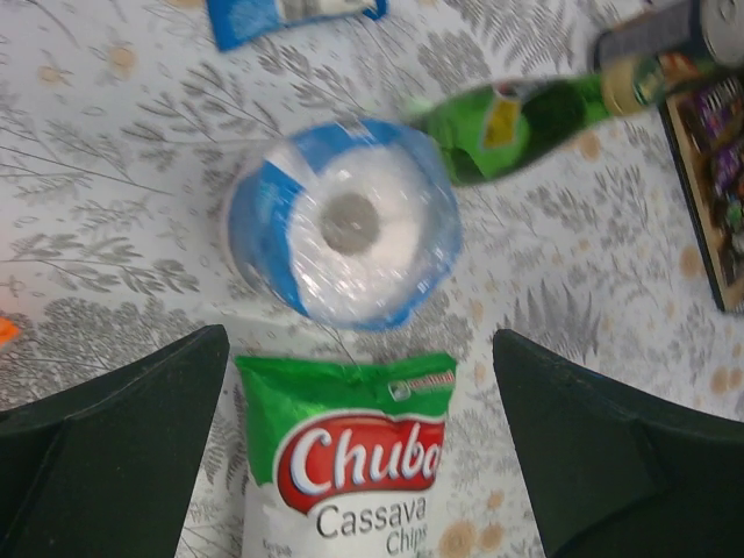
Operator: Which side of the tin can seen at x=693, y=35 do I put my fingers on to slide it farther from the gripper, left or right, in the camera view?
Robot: left
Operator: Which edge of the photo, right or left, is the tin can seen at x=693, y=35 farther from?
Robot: left
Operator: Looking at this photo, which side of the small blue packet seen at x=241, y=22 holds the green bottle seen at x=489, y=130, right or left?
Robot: right
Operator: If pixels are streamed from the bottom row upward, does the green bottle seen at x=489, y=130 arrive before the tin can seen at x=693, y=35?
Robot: yes
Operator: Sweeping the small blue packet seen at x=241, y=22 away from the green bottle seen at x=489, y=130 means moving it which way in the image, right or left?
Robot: left
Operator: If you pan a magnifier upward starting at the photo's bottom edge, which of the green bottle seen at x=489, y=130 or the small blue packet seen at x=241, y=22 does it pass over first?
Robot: the green bottle
